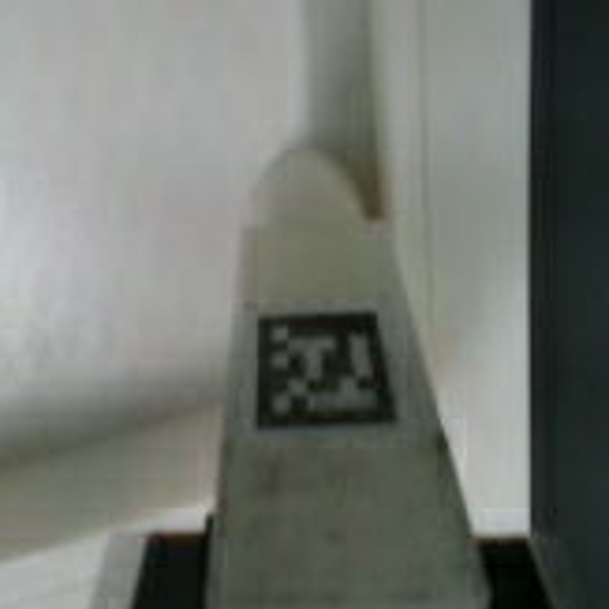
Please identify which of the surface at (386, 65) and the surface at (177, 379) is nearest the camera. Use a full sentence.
Between the surface at (386, 65) and the surface at (177, 379), the one closer to the camera is the surface at (386, 65).
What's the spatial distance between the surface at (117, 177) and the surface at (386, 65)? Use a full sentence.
distance from the surface at (117, 177) to the surface at (386, 65) is roughly 2.7 inches
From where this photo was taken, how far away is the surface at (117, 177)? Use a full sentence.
The surface at (117, 177) lies at roughly 5.6 inches from the camera.
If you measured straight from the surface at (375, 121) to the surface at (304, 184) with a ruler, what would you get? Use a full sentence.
The distance of the surface at (375, 121) from the surface at (304, 184) is about 0.8 inches.
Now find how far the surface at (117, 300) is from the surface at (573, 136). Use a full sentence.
The 3D distance between the surface at (573, 136) and the surface at (117, 300) comes to 4.6 inches.
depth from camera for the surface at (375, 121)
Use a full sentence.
The range from the camera to the surface at (375, 121) is 5.5 inches.
